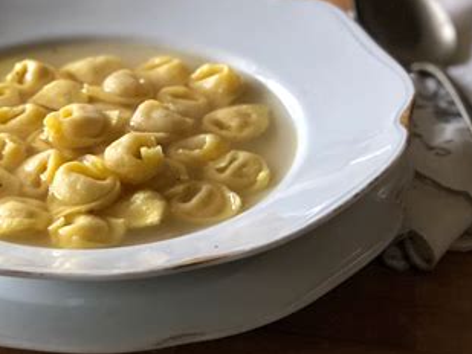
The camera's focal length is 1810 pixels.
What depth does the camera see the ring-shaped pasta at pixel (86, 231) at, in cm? About 68.1 cm.
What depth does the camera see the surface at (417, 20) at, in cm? About 89.7 cm.
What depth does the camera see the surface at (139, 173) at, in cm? About 70.9 cm.
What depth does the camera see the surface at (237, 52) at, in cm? About 82.4 cm.
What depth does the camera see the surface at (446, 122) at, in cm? About 80.8 cm.
